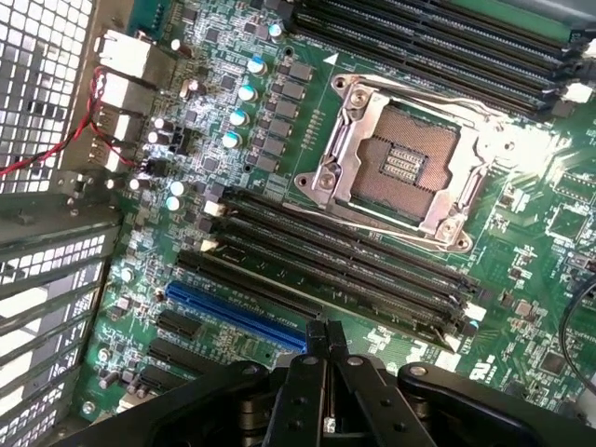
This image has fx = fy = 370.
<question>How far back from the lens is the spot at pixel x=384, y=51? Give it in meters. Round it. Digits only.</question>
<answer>0.19</answer>
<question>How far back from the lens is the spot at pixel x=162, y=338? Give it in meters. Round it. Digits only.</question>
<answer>0.23</answer>
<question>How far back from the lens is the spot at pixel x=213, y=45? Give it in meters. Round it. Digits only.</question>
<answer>0.20</answer>
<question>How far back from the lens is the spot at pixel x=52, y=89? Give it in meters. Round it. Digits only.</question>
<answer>0.16</answer>
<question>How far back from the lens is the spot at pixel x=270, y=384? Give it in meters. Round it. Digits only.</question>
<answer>0.10</answer>
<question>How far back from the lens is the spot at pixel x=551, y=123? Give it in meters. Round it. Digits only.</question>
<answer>0.18</answer>
